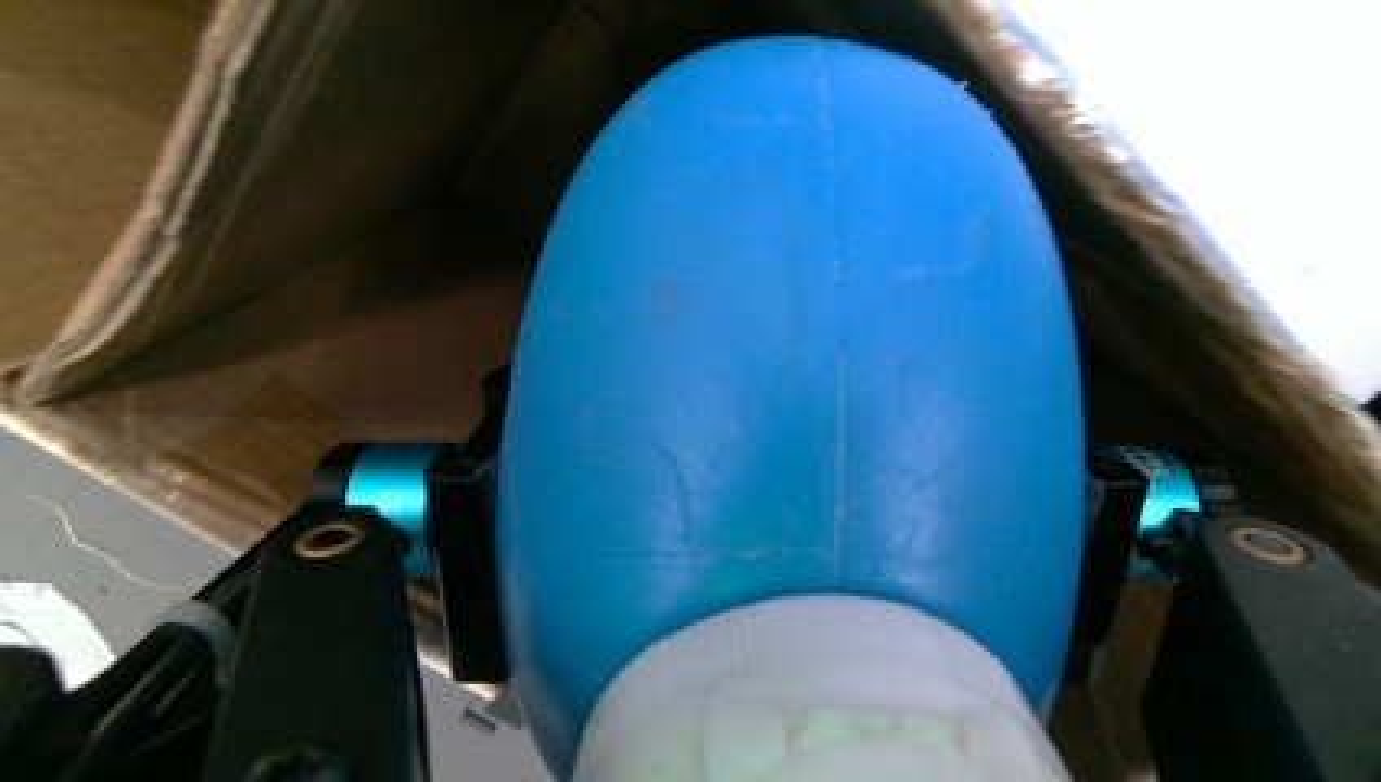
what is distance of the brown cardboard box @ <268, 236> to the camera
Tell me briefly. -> Roughly 10.1 cm from the viewpoint.
